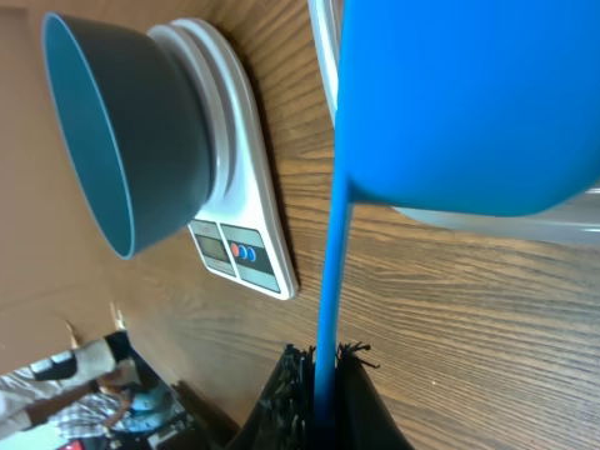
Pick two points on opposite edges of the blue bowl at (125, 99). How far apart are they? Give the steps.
Real size ≈ 13.7 cm
Opposite edges: (105, 23), (163, 238)
Size in pixels = √((163 − 105)² + (238 − 23)²) = 223 px
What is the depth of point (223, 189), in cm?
30.0
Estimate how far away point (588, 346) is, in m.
0.165
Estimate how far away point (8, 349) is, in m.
0.883
